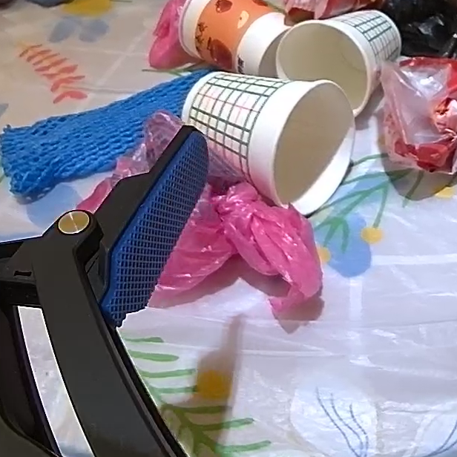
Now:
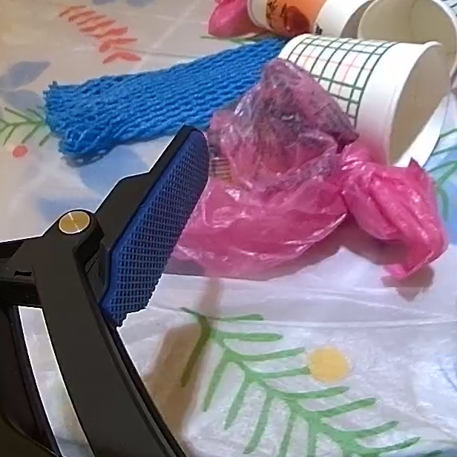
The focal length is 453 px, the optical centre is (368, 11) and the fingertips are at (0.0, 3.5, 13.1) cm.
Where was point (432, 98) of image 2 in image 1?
[338, 129]
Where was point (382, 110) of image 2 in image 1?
[265, 152]
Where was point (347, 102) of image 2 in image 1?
[239, 143]
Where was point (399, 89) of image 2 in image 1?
[278, 132]
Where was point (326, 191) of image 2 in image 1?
[201, 233]
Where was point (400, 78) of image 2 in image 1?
[280, 121]
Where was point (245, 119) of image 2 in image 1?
[143, 163]
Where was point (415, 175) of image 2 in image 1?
[290, 217]
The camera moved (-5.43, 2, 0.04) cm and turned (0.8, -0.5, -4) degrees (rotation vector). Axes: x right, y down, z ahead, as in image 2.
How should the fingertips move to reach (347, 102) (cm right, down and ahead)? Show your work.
In image 1: (239, 143)
Lens distortion: too large to triangulate
Depth by eye ≈ 20.0 cm
Right of the camera = (x − centre x) × depth ÷ focal length = (347 − 368) × 20.0 ÷ 453 = -0.9 cm
Down from the camera = (y − centre y) × depth ÷ focal length = (102 − 11) × 20.0 ÷ 453 = 4.0 cm
From the fingertips = (right, down, depth) − fingertips = (-0.9, 4.0, 20.0) − (0.0, 3.5, 13.1) = (-0.9, 0.5, 6.9) cm
Between the fingers? no
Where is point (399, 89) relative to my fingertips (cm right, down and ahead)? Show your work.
In image 1: (278, 132)
Lens distortion: small
Without the rotation = (278, 132) rotated by (-0.8, 0.5, 4) degrees = (273, 132)
Shift in x = 273 − 399 = -126 px
Pixels from centre = 273 − 368 = -95 px
Depth = (focal length × move right − pixels from centre × move ahead) ÷ shift = (453 × (-5.43) − (-95) × 0.04) ÷ (-126) = (-2459.79 − (-3.8)) ÷ (-126) = -2455.99 ÷ (-126) = 19.5 cm
Right of the camera = (x − centre x) × depth ÷ focal length = (399 − 368) × 19.5 ÷ 453 = 1.3 cm
Down from the camera = (y − centre y) × depth ÷ focal length = (89 − 11) × 19.5 ÷ 453 = 3.4 cm
From the fingertips = (right, down, depth) − fingertips = (1.3, 3.4, 19.5) − (0.0, 3.5, 13.1) = (1.3, -0.1, 6.4) cm
Between the fingers? no
